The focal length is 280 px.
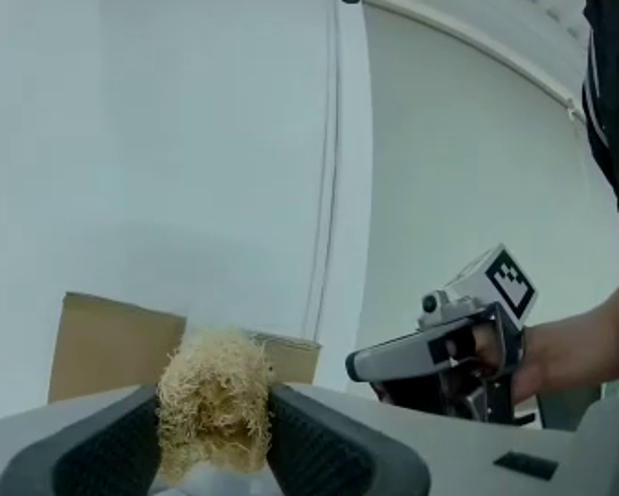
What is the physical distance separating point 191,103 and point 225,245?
1.395 ft

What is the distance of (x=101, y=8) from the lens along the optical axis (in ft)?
2.12

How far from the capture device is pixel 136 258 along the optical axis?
565mm

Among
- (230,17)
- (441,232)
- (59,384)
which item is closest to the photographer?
(59,384)

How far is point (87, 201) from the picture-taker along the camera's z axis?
54.5cm

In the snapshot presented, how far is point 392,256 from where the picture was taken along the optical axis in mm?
1040

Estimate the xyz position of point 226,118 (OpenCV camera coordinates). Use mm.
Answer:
(-210, -363, 703)

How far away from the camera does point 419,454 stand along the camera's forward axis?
0.06 meters

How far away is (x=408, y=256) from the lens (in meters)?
1.06

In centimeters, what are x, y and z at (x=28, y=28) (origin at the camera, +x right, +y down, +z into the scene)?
(-101.0, -92.2, 54.2)

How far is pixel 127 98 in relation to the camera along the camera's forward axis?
0.62 m

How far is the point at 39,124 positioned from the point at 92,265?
20.08 inches

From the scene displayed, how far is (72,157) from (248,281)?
23.65 inches

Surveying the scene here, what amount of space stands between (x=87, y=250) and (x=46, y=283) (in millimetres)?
144

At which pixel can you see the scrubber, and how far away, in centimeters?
(215, 405), 9.2 centimeters

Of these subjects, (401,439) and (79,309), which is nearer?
(401,439)

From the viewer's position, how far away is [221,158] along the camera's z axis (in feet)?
2.22

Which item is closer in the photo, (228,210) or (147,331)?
(147,331)
